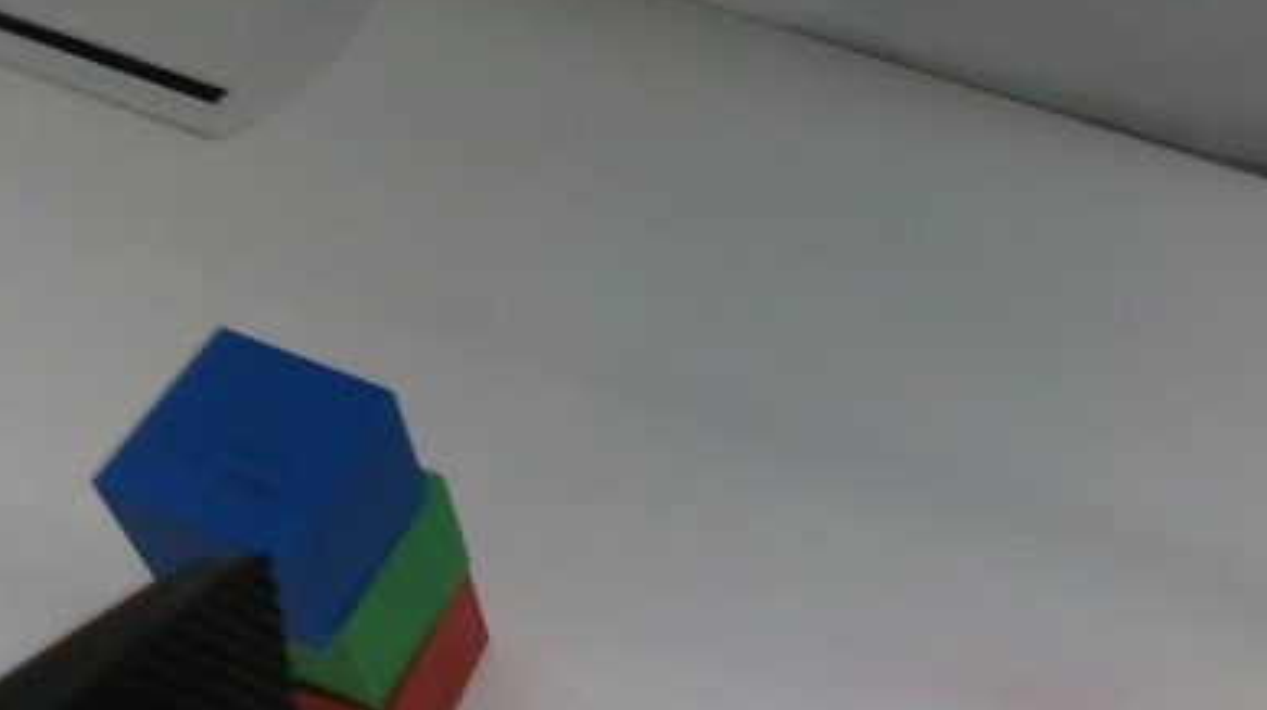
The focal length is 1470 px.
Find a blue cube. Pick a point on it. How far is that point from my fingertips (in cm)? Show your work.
Where the fingertips would meet: pixel (937, 646), depth ≈ 11.9 cm
Blue cube: pixel (262, 467), depth ≈ 34.0 cm
Ahead = object depth - fingertip depth = 34.0 - 11.9 = 22.1 cm
Right of the fingertips ≈ -14.3 cm
Down from the fingertips ≈ 1.8 cm
Straight-line distance = √(ahead² + right² + down²) = √(22.1² + (-14.3)² + 1.8²) = 26.4 cm
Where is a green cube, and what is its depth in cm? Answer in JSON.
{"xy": [356, 666], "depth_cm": 38.4}
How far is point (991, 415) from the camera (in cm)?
54.7
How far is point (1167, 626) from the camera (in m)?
0.50
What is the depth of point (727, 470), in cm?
52.5
